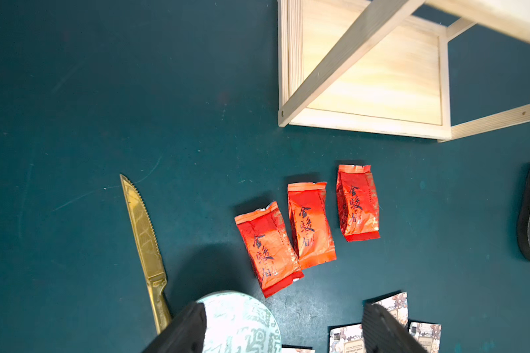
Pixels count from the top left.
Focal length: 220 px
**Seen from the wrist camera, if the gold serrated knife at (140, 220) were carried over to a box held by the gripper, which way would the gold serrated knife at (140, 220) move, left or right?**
right

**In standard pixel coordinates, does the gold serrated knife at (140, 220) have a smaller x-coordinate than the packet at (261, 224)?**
yes

